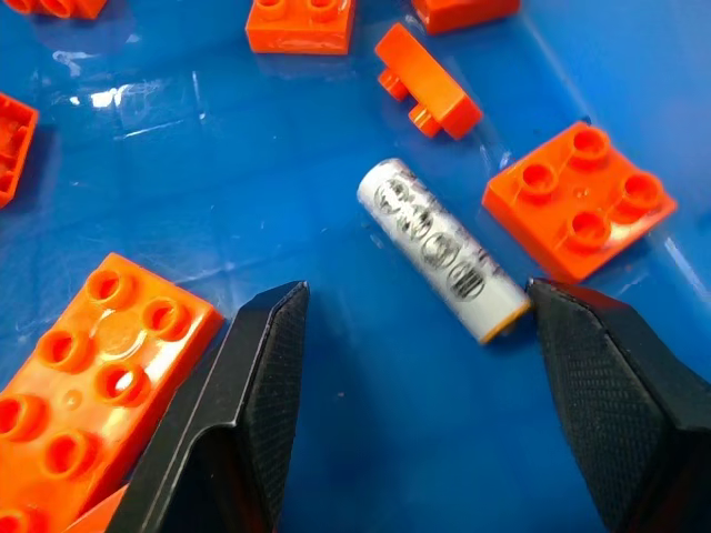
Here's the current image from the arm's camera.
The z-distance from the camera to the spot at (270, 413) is 7cm.
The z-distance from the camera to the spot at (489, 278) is 9cm.
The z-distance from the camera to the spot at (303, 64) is 14cm.
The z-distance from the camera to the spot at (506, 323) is 9cm.
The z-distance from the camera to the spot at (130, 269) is 10cm.
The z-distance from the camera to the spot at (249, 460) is 6cm.
